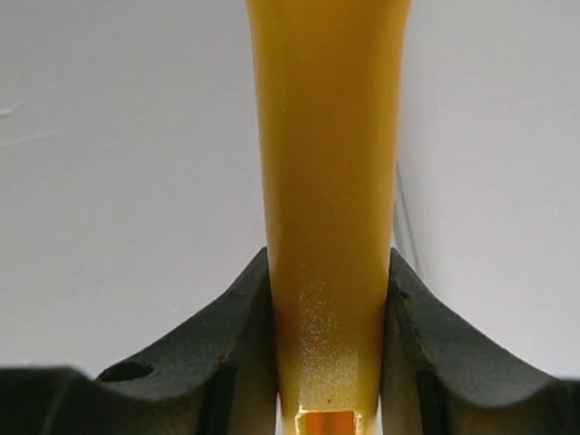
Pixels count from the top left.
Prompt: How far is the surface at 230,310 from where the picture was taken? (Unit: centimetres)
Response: 9.9 cm

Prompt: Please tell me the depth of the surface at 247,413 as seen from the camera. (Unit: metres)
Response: 0.080 m

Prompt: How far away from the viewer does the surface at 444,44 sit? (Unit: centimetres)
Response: 48.1 cm

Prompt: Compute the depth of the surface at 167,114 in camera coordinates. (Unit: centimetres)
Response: 51.6 cm

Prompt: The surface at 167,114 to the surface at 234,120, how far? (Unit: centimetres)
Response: 6.2 cm

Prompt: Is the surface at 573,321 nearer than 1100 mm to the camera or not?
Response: yes

